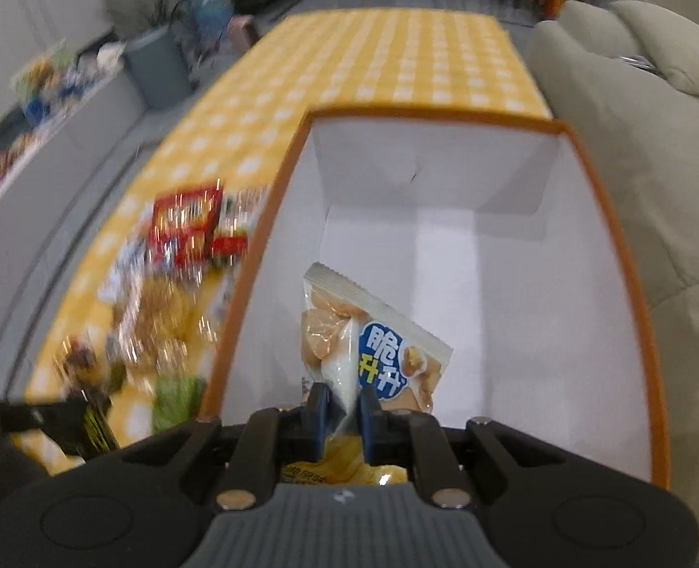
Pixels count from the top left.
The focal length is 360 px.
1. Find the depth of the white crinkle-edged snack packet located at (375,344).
around 0.137 m
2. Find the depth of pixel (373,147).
around 0.280 m
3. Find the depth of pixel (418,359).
around 0.148 m
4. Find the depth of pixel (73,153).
around 1.119 m
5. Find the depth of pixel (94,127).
around 1.193 m
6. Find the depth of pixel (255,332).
around 0.184 m
